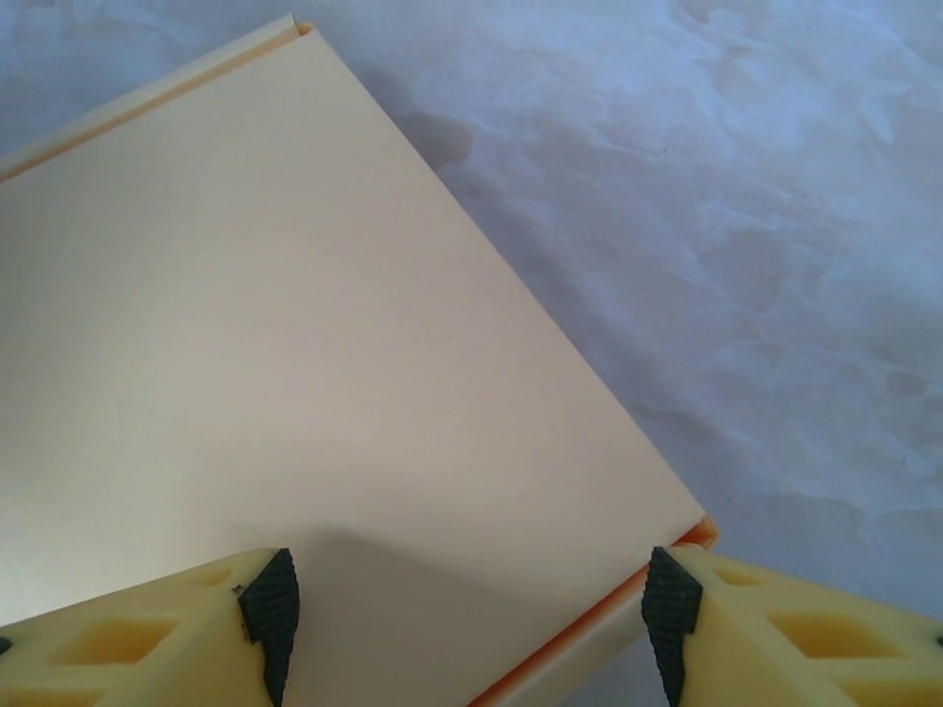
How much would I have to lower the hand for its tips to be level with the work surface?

The drop is 4.4 cm.

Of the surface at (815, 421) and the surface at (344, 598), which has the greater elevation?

The surface at (344, 598) is higher.

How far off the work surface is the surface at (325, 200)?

Its height is 4.2 cm.

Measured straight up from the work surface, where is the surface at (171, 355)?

It's 4.1 cm up.

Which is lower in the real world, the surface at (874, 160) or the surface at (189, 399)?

The surface at (874, 160) is lower.

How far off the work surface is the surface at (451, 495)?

It's 4.1 cm up.

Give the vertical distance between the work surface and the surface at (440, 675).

Its height is 4.1 cm.

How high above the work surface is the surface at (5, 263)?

It's 4.1 cm up.

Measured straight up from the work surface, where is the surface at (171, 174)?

It's 4.2 cm up.

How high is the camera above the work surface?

The camera is at 14.3 cm.

